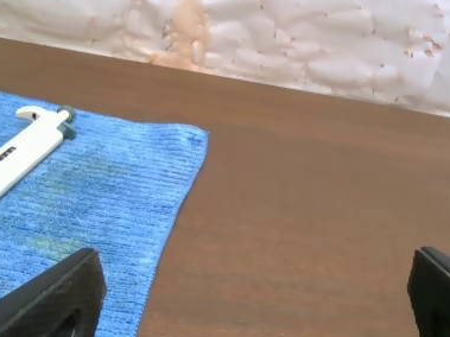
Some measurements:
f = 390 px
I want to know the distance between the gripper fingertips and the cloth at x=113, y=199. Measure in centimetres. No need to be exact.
27
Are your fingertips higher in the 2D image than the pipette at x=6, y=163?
no
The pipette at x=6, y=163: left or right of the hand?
left
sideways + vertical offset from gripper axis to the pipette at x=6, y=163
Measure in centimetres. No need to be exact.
22 to the left, then 10 down
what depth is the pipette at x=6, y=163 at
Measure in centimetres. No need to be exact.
33
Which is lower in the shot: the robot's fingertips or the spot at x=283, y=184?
the robot's fingertips
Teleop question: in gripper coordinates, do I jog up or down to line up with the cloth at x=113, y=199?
down
